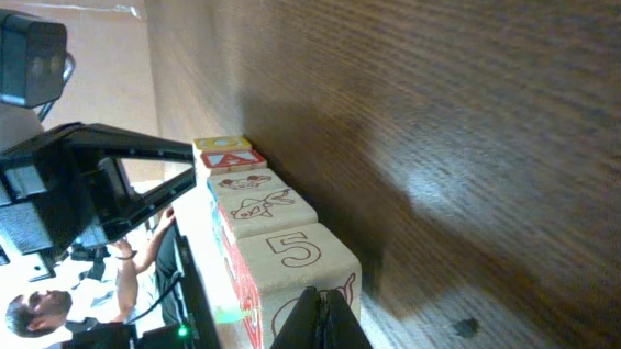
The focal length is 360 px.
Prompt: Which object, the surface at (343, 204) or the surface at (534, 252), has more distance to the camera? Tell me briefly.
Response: The farther one is the surface at (343, 204).

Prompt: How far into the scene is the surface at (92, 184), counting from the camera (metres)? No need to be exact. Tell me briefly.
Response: Its depth is about 0.21m.

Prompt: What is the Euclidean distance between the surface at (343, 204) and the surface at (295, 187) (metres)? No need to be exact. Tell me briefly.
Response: Straight line: 0.04m.

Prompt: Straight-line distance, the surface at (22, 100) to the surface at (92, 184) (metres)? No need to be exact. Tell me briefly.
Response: Roughly 0.05m in a straight line.

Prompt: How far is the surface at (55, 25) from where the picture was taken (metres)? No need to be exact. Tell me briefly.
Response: Somewhere near 0.19m.

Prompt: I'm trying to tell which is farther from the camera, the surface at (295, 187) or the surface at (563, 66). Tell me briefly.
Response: It's the surface at (295, 187).

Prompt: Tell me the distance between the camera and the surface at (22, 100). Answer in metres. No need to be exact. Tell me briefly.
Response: I'd estimate 0.18m.

